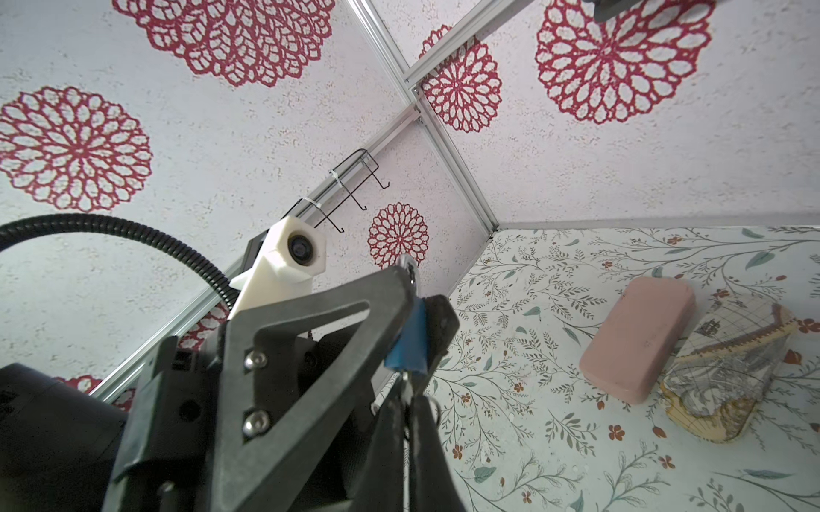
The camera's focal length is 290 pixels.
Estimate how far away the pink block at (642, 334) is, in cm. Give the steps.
Real span ≈ 17.0 cm
Endpoints: (604, 391), (679, 279)
Span in pixels = sqrt((679 - 604)^2 + (391 - 279)^2) = 135 px
Depth = focal length * real span / span in pixels = 290 * 17.0 / 135 = 36.5 cm
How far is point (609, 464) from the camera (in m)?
0.312
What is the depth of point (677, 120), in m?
0.411
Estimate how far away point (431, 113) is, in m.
0.711
